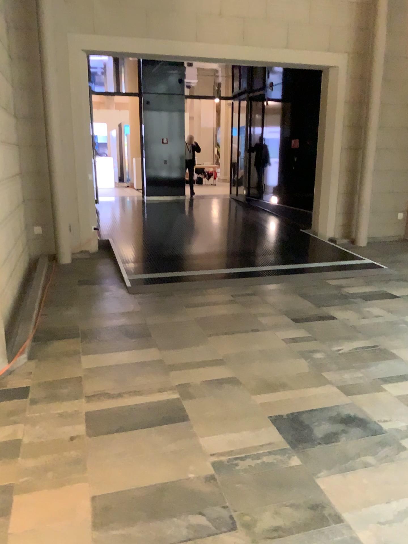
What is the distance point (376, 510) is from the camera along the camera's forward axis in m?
2.01

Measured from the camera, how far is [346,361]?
3.44 meters

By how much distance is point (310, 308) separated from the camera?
4617 millimetres

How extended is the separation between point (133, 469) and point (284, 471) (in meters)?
0.75

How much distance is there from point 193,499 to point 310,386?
1.28 metres

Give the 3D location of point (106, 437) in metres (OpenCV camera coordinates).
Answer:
(-0.55, 0.93, 2.50)

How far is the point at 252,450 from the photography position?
7.86 feet

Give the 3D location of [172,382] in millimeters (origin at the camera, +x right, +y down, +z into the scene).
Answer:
(-226, 775, 3125)

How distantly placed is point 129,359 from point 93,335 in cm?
57

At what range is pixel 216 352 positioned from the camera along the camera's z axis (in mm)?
3592

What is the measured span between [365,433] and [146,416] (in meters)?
1.26

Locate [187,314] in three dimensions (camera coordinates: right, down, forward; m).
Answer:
(-0.18, 0.43, 4.44)

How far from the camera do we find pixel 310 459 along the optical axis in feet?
7.64

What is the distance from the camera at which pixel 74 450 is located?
240 cm

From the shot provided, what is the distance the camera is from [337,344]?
3.74m

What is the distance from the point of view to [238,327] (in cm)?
411

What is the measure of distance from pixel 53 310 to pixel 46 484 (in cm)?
246

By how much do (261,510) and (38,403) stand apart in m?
1.57
